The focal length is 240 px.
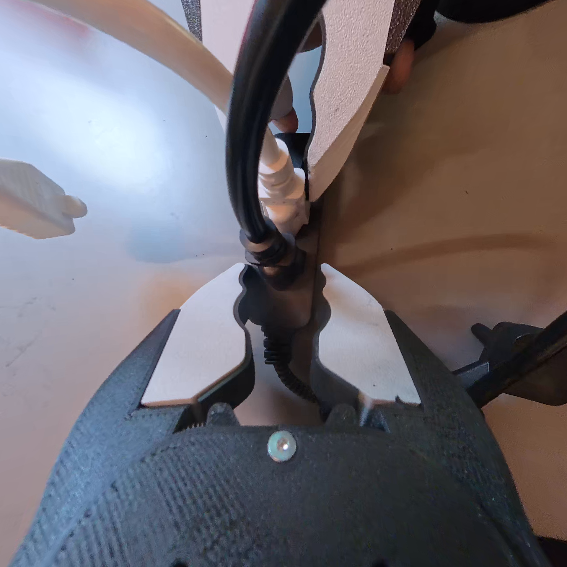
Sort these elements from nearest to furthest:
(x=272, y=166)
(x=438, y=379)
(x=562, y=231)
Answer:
(x=438, y=379), (x=272, y=166), (x=562, y=231)

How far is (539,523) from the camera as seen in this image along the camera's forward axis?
138 millimetres

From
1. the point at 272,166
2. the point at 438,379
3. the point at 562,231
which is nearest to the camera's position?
the point at 438,379

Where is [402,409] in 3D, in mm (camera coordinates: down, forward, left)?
(32, 61, -30)

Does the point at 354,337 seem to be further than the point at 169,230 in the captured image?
No

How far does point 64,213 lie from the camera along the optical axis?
12.1cm

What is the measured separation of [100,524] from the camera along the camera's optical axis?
0.131ft

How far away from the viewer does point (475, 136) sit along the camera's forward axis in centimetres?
16.2

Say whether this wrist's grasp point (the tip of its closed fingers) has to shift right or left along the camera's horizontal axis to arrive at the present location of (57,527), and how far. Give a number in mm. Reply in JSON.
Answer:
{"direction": "left", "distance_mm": 40}

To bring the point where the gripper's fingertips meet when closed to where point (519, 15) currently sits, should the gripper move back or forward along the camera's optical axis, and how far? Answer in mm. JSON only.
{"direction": "forward", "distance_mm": 23}

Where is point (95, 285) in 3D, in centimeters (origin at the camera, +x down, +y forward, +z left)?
(0.2, 17.2, 13.6)

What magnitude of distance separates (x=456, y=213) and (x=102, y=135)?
0.27 metres

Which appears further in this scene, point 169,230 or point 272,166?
point 169,230

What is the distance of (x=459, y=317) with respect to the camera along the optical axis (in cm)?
15.3

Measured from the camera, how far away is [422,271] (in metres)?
0.16

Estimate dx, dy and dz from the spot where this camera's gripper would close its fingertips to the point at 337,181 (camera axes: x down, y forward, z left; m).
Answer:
(-0.062, 0.023, -0.038)

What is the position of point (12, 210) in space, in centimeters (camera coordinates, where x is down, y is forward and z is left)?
(-3.0, 9.8, 11.2)

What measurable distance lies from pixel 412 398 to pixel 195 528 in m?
0.06

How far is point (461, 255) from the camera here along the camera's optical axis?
0.16 meters

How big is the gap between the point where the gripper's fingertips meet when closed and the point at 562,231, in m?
0.18

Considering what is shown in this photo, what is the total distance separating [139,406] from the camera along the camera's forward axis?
0.06m

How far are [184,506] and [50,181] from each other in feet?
0.49

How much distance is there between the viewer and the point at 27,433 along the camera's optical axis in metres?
0.17

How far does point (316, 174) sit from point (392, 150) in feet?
0.31

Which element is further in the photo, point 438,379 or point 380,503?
point 438,379

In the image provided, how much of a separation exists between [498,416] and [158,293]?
0.23 m

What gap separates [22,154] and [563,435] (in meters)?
0.42
